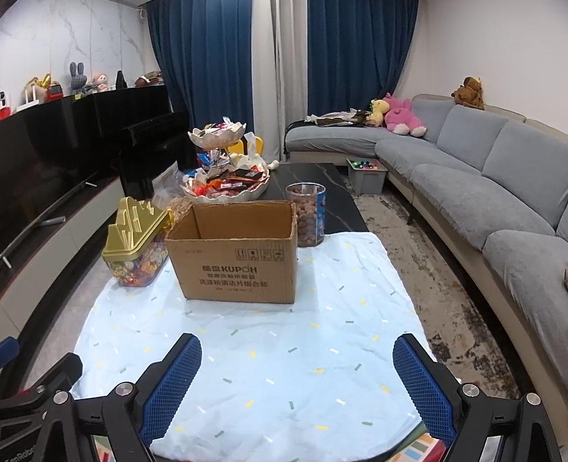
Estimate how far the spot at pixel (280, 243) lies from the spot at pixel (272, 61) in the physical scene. Around 2.616 m, point to point.
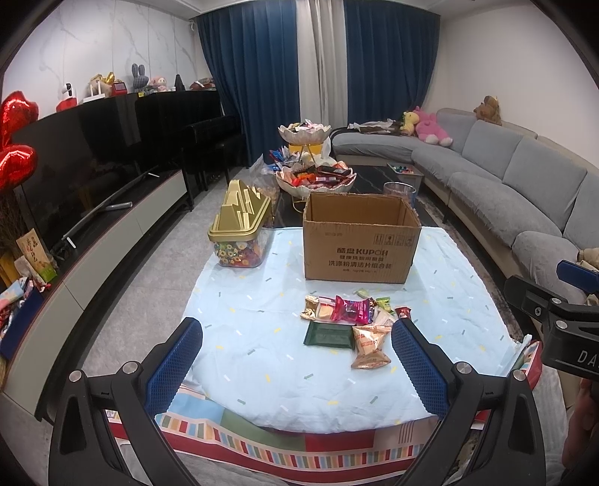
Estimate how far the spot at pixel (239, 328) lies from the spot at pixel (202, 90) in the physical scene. Around 2.689 m, point to point.
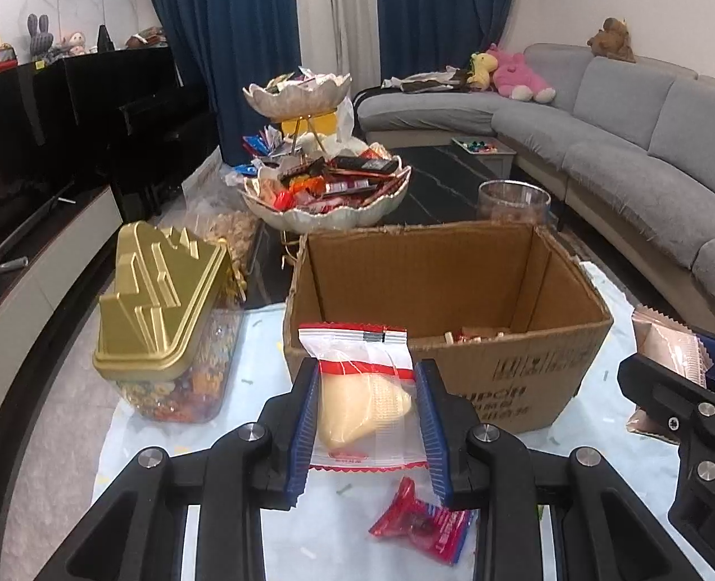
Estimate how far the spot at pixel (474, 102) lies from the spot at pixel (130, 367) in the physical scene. Around 2.046 m, point to point.
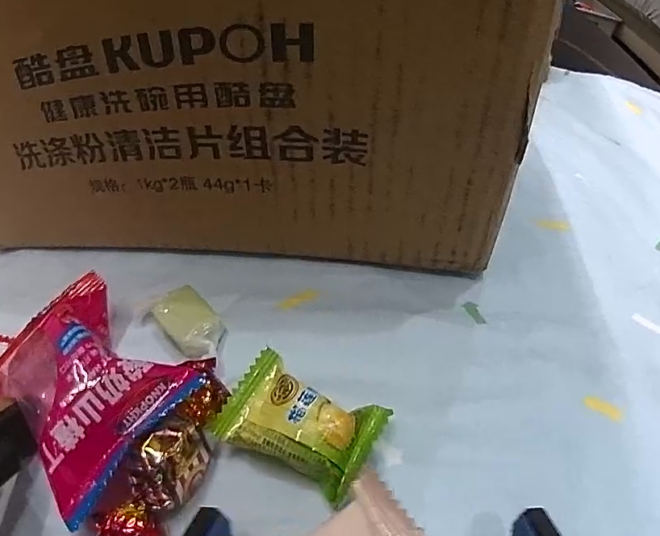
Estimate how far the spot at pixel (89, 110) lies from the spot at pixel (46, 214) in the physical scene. Around 0.061 m, point to point.
